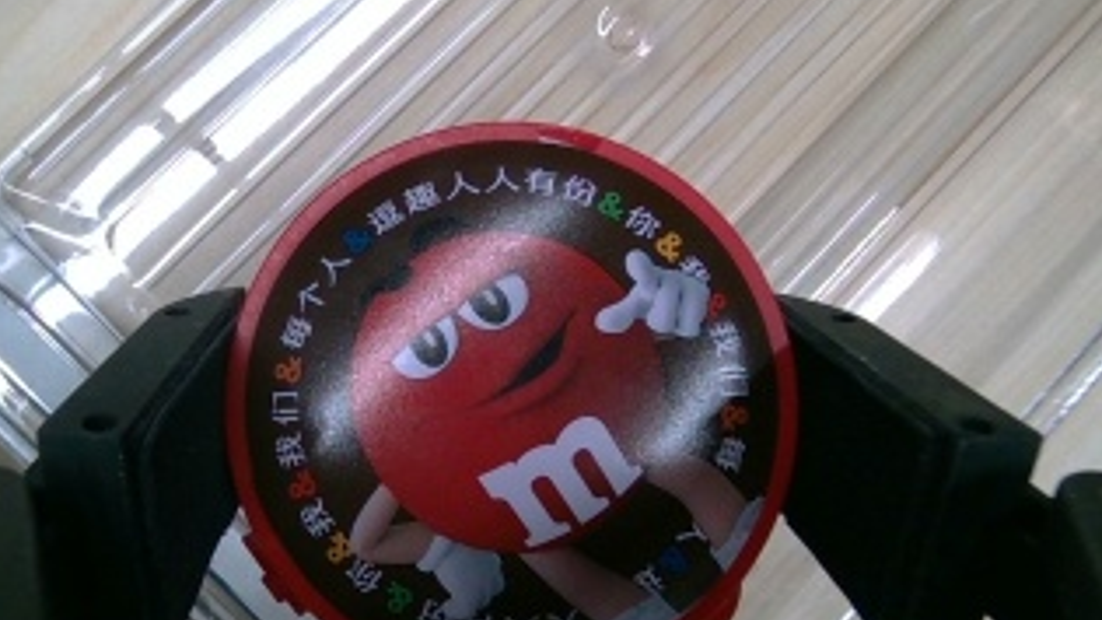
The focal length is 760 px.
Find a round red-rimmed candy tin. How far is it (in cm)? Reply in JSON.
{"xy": [509, 422], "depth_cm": 8.6}
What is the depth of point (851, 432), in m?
0.08
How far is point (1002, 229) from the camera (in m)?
0.18
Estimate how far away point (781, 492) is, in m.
0.09
